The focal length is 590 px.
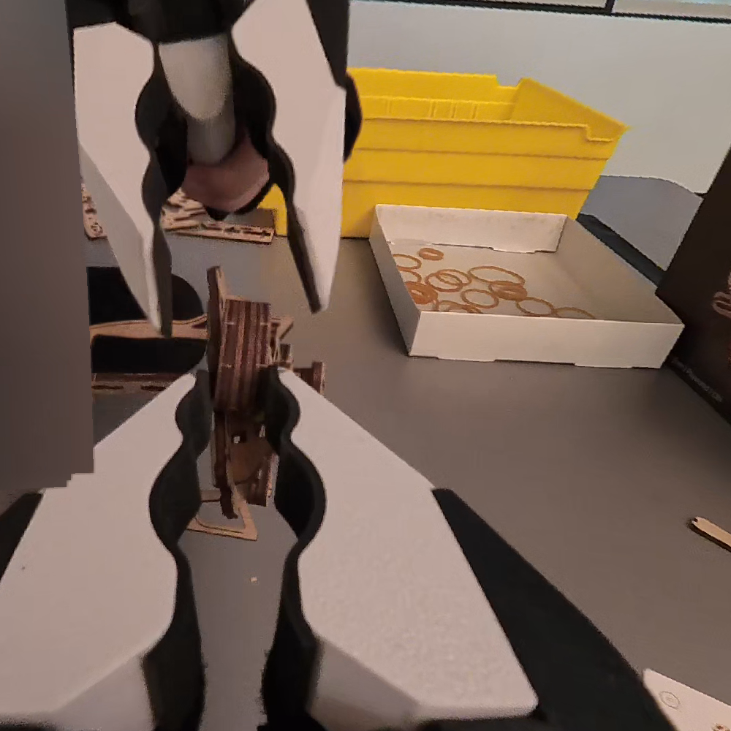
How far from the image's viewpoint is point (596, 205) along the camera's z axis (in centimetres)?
71.4

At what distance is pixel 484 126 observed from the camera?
513 mm

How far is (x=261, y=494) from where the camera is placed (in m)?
0.14

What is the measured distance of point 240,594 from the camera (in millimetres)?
229

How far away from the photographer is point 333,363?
38.2 cm

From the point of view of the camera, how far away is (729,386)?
0.40m

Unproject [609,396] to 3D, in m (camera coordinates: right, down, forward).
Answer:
(0.142, 0.023, 0.403)

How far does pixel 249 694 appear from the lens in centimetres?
19.6

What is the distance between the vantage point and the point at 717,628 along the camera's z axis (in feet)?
0.88

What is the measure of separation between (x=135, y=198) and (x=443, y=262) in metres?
0.39

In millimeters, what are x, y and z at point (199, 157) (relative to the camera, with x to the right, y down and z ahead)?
(-70, -83, 237)

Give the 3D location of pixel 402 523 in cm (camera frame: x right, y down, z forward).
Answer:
(0.4, 2.4, 8.9)

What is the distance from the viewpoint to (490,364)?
0.41 metres
